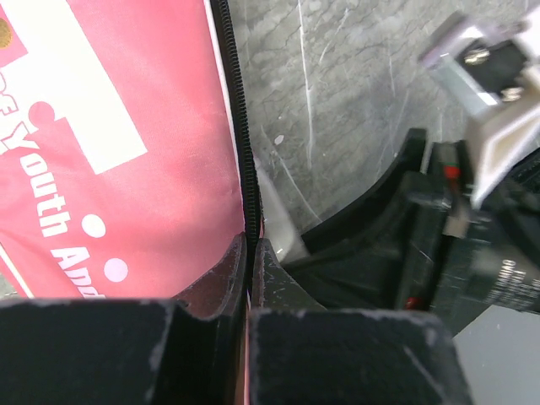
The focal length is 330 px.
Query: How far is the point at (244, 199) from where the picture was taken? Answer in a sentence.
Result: I'd estimate 5.7 in.
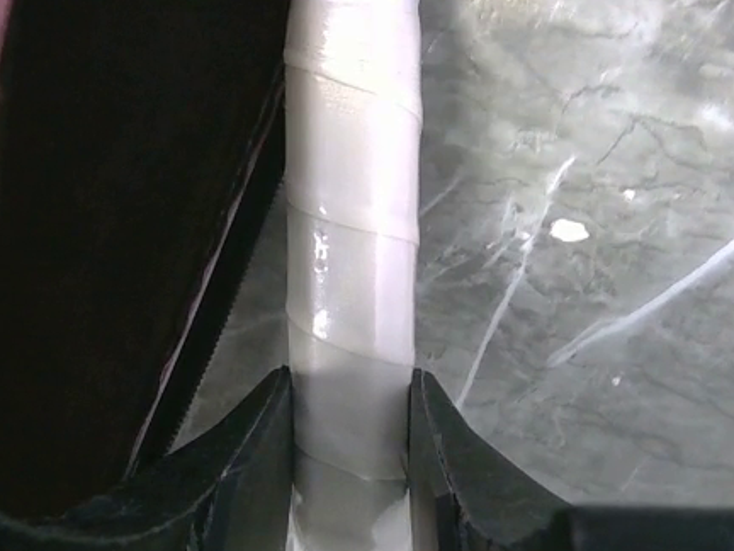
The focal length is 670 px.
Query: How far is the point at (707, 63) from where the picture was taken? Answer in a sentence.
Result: I'd estimate 5.6 in.
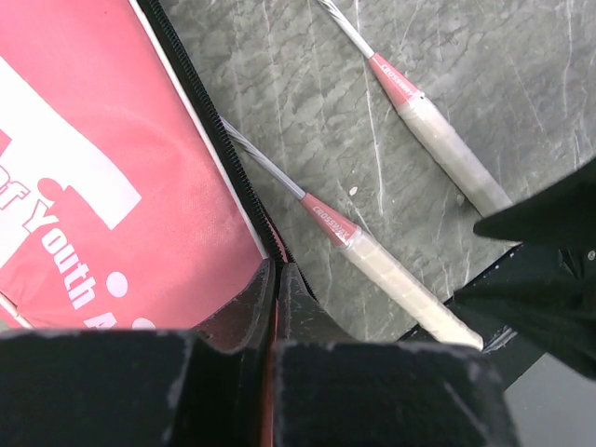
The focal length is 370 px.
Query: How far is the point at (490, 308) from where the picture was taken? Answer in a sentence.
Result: I'd estimate 8.0 in.
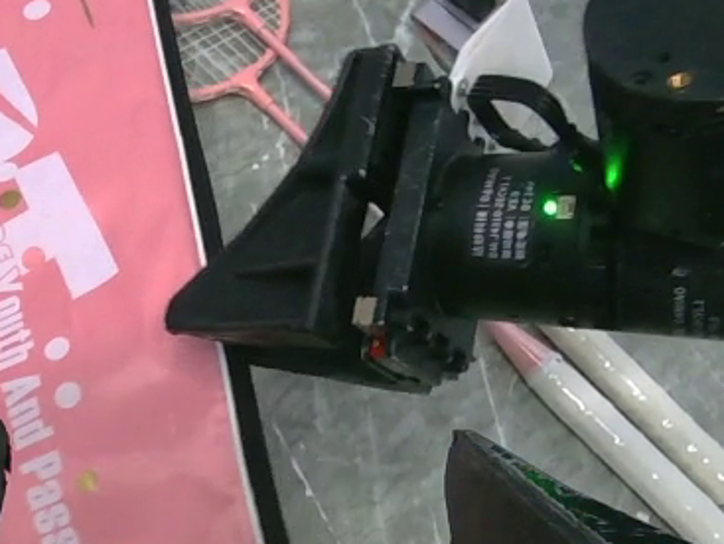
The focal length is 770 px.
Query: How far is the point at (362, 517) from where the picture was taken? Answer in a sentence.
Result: I'd estimate 15.4 in.
